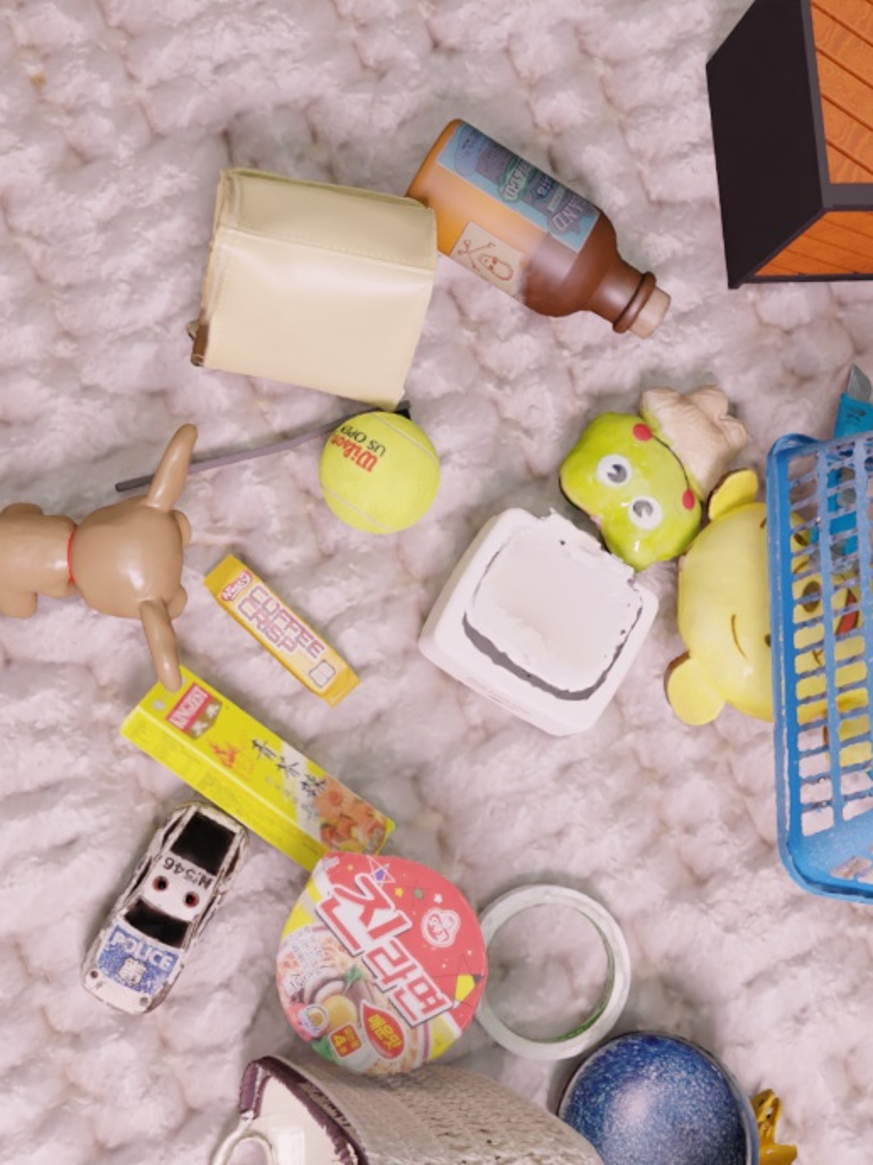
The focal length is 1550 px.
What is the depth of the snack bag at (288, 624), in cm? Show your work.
Edge pixels: (213, 566), (348, 694)
True size ≈ 10.0 cm
Apparent size = √((348 − 213)² + (694 − 566)²) = 186 px
Distance from the camera = focal length × true size / apparent size = 1550 × 10.0 / 186 = 83.3 cm
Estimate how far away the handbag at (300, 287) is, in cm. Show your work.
Edge pixels: (205, 265), (427, 310)
True size ≈ 11.9 cm
Apparent size = √((427 − 205)² + (310 − 265)²) = 227 px
Distance from the camera = focal length × true size / apparent size = 1550 × 11.9 / 227 = 81.3 cm
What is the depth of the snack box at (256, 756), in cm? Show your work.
Edge pixels: (152, 685), (379, 852)
True size ≈ 14.8 cm
Apparent size = √((379 − 152)² + (852 − 685)²) = 282 px
Distance from the camera = focal length × true size / apparent size = 1550 × 14.8 / 282 = 81.3 cm
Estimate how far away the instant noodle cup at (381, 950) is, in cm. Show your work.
Edge pixels: (381, 854), (381, 1075)
True size ≈ 11.1 cm
Apparent size = 1075 − 854 = 221 px
Distance from the camera = focal length × true size / apparent size = 1550 × 11.1 / 221 = 77.9 cm
